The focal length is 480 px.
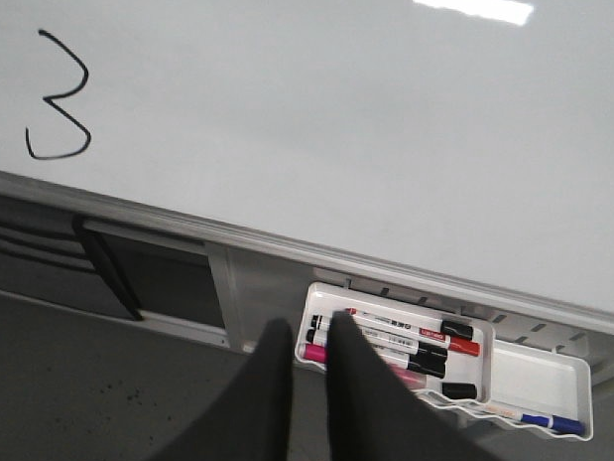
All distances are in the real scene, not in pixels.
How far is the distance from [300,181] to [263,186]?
29mm

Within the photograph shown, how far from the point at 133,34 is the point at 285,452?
0.320 meters

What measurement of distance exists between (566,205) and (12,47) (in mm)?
410

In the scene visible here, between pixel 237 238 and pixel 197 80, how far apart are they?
12.4cm

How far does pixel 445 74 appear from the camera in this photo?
1.021 ft

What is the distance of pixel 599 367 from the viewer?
0.537m

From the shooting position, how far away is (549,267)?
0.363 m

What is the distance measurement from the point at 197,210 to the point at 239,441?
0.334m

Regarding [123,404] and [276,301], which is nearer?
[276,301]

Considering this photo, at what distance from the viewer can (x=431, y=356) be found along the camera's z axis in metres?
0.503

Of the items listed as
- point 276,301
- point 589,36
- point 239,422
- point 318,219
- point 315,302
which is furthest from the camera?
point 276,301

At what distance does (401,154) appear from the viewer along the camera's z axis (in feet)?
1.119

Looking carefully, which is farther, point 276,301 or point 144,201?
point 276,301

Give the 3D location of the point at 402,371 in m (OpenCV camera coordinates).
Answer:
(0.097, 0.142, 0.497)

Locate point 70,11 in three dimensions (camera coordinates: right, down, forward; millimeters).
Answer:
(-161, -150, 333)

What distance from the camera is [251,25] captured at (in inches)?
12.49

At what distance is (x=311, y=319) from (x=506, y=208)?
24.2cm

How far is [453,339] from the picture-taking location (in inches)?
20.16

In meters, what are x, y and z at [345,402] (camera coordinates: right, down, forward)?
(0.007, 0.031, 0.089)

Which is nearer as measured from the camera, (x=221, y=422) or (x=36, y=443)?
(x=221, y=422)

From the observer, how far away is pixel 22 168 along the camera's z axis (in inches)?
15.65

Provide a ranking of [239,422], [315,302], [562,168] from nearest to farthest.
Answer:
[239,422] < [562,168] < [315,302]

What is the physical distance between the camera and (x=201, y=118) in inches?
13.89
